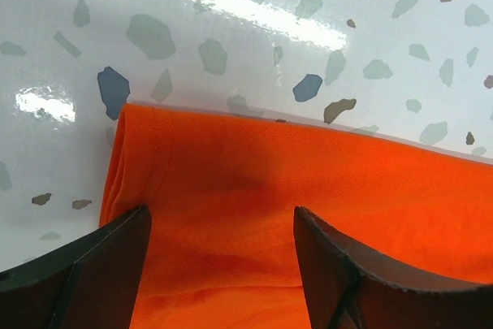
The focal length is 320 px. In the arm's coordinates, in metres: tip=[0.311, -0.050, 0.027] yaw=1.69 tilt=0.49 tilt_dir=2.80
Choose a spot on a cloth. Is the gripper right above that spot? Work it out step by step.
Cloth: at (221, 181)
Spot straight below the gripper: (218, 204)
Offset right in the image ≈ 0.002 m
Offset up in the image ≈ 0.013 m
Image right, in the arm's axes = (cos(yaw), sin(yaw)) = (cos(1.69), sin(1.69)) = (-0.119, 0.993)
Image up, in the arm's axes = (-sin(yaw), cos(yaw)) = (-0.993, -0.119)
Move = offset right × image right + offset up × image up = 0.002 × (-0.119, 0.993) + 0.013 × (-0.993, -0.119) = (-0.013, 0.000) m
New position = tip + move = (0.311, -0.050) + (-0.013, 0.000) = (0.298, -0.050) m
Distance to move = √((-0.013)² + 0.000²) = 0.013 m
Lined up (within 0.02 m)? 0.013 < 0.02, so yes
